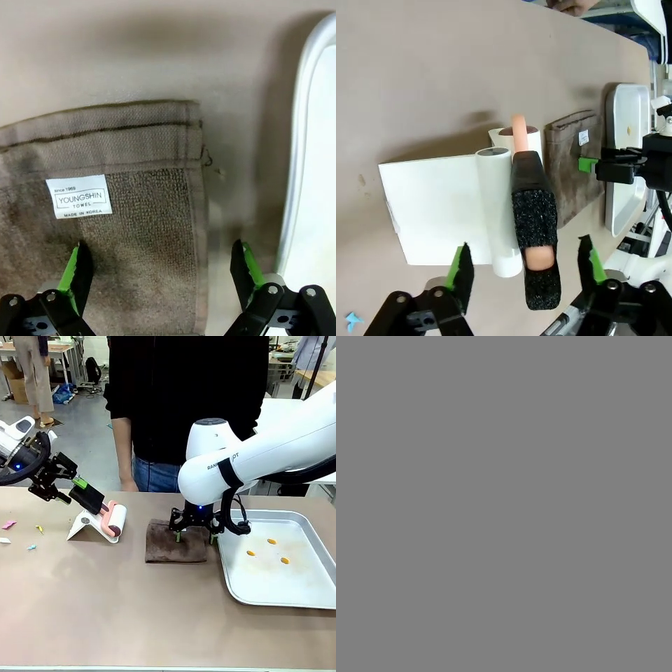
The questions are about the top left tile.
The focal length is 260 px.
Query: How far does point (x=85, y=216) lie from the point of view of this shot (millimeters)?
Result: The depth is 129mm.
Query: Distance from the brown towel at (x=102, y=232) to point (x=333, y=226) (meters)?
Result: The distance is about 0.148m.
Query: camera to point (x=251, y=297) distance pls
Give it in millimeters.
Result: It's 95mm away.
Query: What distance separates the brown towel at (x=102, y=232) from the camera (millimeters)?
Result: Estimated at 134mm.
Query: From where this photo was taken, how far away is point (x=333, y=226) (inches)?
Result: It's roughly 5.9in from the lens.
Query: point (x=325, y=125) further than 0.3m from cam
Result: no
